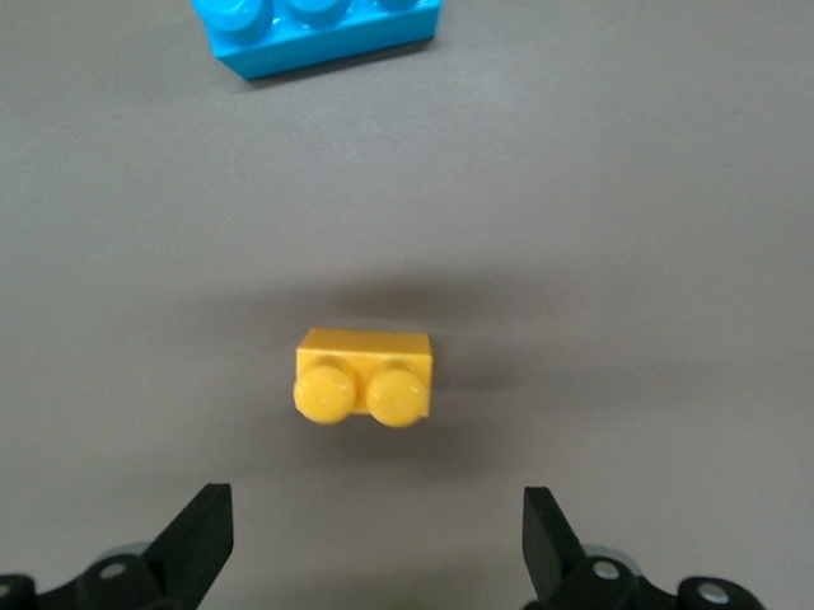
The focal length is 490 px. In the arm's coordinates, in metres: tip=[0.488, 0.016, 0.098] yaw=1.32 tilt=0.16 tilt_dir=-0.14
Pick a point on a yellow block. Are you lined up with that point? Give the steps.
Yellow block: at (351, 371)
Going straight down, the gripper lands at: (385, 418)
Offset right in the image ≈ -0.015 m
Offset up in the image ≈ 0.018 m
Image right, in the arm's axes = (cos(yaw), sin(yaw)) = (cos(1.32), sin(1.32)) = (0.248, 0.969)
Image up, in the arm's axes = (-sin(yaw), cos(yaw)) = (-0.969, 0.248)
Move = offset right × image right + offset up × image up = -0.015 × (0.248, 0.969) + 0.018 × (-0.969, 0.248) = (-0.021, -0.010) m
Target = tip + move = (0.488, 0.016) + (-0.021, -0.010) = (0.467, 0.006) m
Length of the move = √((-0.021)² + (-0.010)²) = 0.023 m
Lined up (within 0.02 m)? 0.023 ≥ 0.02, so no
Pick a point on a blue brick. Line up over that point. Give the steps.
Blue brick: at (258, 37)
Going straight down, the gripper lands at: (385, 418)
Offset right in the image ≈ -0.044 m
Offset up in the image ≈ 0.158 m
Image right, in the arm's axes = (cos(yaw), sin(yaw)) = (cos(1.32), sin(1.32)) = (0.248, 0.969)
Image up, in the arm's axes = (-sin(yaw), cos(yaw)) = (-0.969, 0.248)
Move = offset right × image right + offset up × image up = -0.044 × (0.248, 0.969) + 0.158 × (-0.969, 0.248) = (-0.164, -0.003) m
Target = tip + move = (0.488, 0.016) + (-0.164, -0.003) = (0.324, 0.013) m
Length of the move = √((-0.164)² + (-0.003)²) = 0.164 m
Lined up before moving (within 0.02 m)? 0.164 ≥ 0.02, so no
